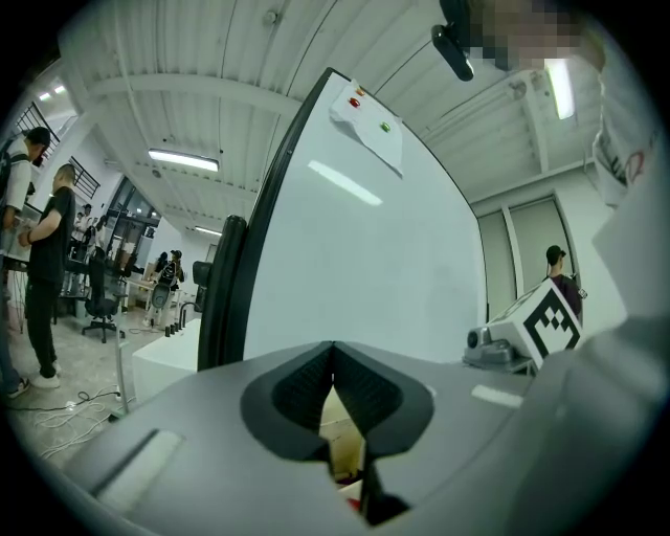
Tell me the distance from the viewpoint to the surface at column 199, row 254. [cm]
Depth: 359.0 cm.
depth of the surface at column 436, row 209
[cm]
It's about 38.4 cm away.
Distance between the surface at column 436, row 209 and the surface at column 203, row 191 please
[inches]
The distance is about 147.1 in.
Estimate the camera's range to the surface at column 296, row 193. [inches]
6.6 in or so.
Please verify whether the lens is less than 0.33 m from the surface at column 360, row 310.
Yes.
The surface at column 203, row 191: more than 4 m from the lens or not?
No.
